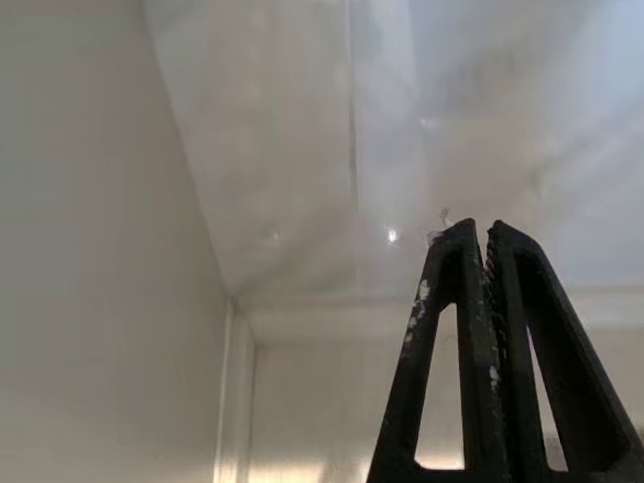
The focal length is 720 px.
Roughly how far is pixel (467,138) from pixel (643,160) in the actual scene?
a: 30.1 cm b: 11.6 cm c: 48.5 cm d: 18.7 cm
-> b
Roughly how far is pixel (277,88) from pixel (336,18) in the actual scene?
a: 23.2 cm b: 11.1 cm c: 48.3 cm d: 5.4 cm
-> d
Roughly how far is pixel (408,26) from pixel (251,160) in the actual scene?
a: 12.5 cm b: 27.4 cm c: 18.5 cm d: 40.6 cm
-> a
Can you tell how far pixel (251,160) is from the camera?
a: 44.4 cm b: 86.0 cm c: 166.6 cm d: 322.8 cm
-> a
